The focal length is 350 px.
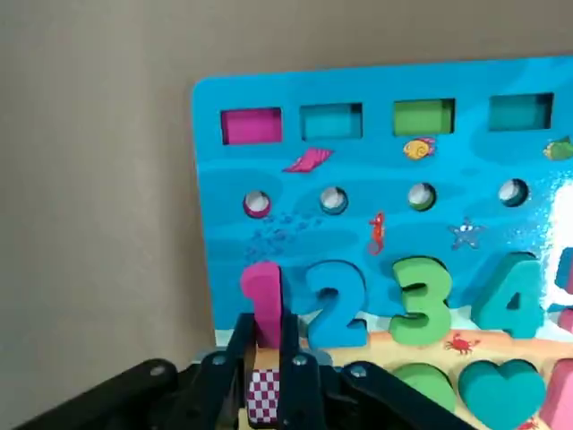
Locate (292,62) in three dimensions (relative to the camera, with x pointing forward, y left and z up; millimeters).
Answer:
(142, -2, 65)

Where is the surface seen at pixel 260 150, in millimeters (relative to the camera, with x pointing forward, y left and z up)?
(144, 12, 29)

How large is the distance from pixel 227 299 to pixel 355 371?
7.4cm

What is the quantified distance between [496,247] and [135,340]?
175 mm

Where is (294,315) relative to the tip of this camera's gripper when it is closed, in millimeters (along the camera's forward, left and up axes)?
(-11, -11, 11)

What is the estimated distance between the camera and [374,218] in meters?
0.15

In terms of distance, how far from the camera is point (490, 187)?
0.14 metres

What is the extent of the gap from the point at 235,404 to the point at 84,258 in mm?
103

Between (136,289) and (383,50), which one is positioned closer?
(383,50)

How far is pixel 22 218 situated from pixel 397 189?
0.561 ft

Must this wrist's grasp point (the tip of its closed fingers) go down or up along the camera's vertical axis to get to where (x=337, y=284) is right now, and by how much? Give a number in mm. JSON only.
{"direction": "up", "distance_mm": 23}

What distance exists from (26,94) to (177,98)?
0.07 meters

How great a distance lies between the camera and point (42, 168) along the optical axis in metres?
0.15

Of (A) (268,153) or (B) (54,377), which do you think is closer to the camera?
(A) (268,153)

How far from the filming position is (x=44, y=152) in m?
0.15

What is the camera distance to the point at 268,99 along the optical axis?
140 mm

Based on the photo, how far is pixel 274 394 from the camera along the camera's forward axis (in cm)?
17.0

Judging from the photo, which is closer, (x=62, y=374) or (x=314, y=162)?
(x=314, y=162)

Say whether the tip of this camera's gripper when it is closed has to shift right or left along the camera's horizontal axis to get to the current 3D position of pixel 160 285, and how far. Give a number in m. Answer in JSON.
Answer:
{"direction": "left", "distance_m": 0.053}

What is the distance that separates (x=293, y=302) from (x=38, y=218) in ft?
0.41

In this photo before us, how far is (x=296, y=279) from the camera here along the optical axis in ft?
0.51

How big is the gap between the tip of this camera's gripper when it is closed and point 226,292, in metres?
0.03

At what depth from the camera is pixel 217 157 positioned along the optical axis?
0.15m

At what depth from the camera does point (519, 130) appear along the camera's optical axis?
142 millimetres

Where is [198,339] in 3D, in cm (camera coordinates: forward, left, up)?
(17.1, 4.4, -5.9)
